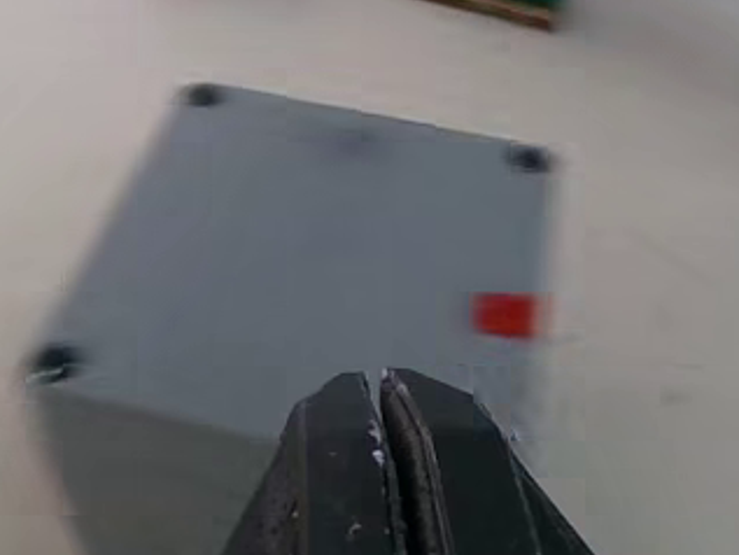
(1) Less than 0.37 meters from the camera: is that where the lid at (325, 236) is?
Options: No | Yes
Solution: Yes
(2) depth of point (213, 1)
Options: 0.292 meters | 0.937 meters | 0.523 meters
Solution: 0.292 meters
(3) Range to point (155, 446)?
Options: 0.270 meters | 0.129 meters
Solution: 0.129 meters
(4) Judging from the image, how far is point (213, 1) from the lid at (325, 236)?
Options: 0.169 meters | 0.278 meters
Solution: 0.169 meters
